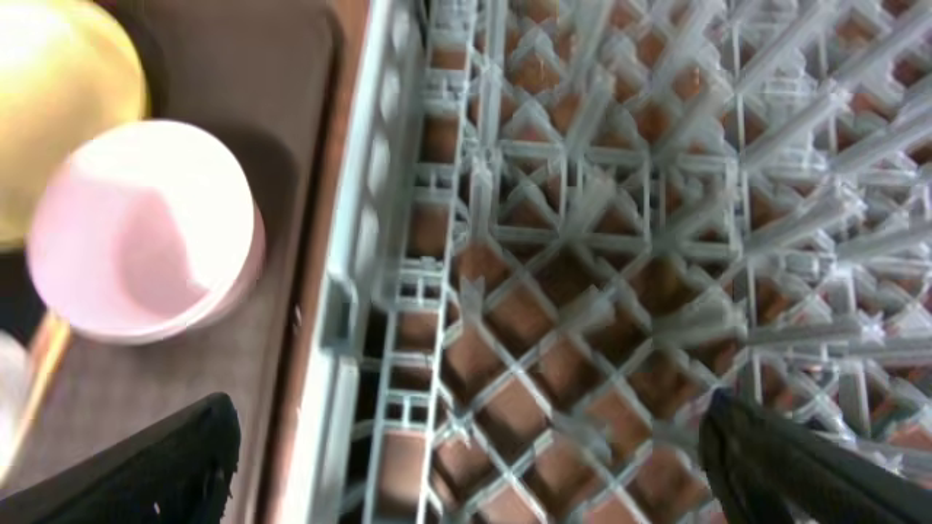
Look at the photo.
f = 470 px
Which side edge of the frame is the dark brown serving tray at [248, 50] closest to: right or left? left
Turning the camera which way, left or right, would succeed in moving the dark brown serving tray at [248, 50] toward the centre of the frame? left
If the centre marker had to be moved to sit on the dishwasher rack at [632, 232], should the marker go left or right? right
